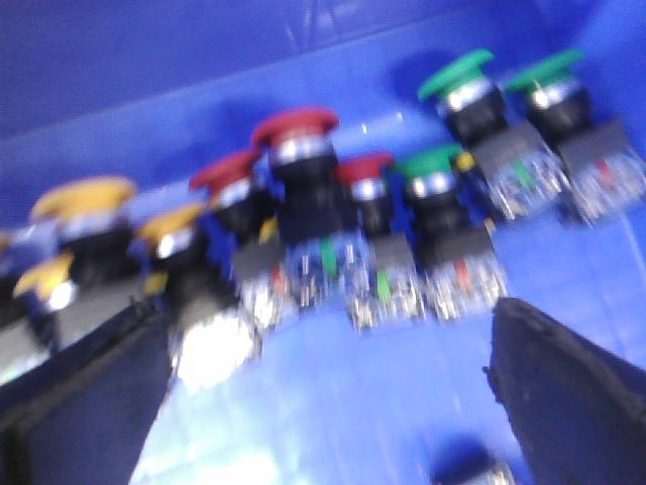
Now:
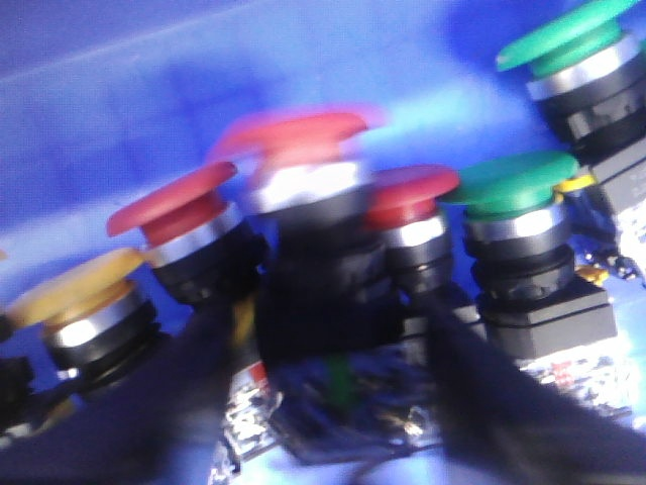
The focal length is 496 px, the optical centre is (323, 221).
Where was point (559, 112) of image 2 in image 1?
[454, 123]
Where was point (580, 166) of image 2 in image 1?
[465, 151]
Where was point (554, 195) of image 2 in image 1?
[450, 167]
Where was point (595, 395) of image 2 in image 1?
[483, 291]
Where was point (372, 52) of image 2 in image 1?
[347, 92]
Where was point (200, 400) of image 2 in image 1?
on the gripper
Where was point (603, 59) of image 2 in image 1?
[474, 90]
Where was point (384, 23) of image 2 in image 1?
[353, 76]
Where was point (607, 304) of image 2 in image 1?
[485, 230]
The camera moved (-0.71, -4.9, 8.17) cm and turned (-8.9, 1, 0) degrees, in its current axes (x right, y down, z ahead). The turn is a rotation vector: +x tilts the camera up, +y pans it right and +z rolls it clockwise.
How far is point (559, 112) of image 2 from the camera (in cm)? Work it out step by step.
Match in image 1: (454, 123)
Lens distortion: small
Without the rotation = (454, 123) rotated by (8.9, -1, 0) degrees = (450, 40)
Disparity in x = 450 - 559 = -109 px
Pixels from centre = 450 - 323 = 127 px
Depth = (focal length * move right - pixels from centre * move ahead) / disparity = (496 * (-0.71) - 127 * 8.17) / (-109) = (-352.16 - 1037.59) / (-109) = -1389.75 / (-109) = 12.8 cm
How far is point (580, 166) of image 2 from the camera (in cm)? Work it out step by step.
Match in image 1: (465, 151)
Lens distortion: small
Without the rotation = (465, 151) rotated by (8.9, -1, 0) degrees = (460, 71)
Disparity in x = 460 - 580 = -120 px
Pixels from centre = 460 - 323 = 137 px
Depth = (focal length * move right - pixels from centre * move ahead) / disparity = (496 * (-0.71) - 137 * 8.17) / (-120) = (-352.16 - 1119.29) / (-120) = -1471.45 / (-120) = 12.3 cm
